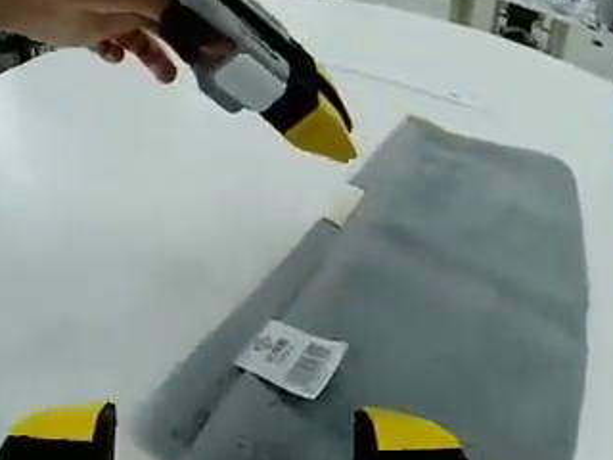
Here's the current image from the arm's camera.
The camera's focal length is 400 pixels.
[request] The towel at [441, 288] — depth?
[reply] 223 mm
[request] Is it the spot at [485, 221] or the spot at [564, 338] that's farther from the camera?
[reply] the spot at [485, 221]
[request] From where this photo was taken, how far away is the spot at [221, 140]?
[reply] 353 mm
